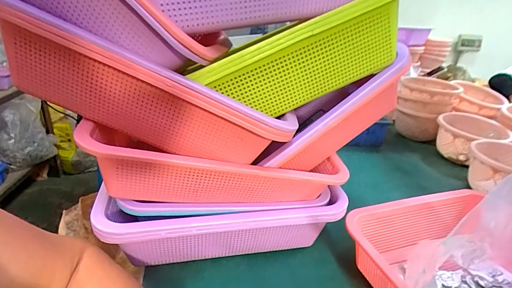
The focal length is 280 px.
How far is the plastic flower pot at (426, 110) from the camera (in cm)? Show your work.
Opposite edges: (397, 91), (463, 91)
Actual size ≈ 18.3 cm
Size in the image = 463 - 397 = 66 px
Distance = focal length × actual size / size in the image = 280 × 18.3 / 66 = 77.6 cm
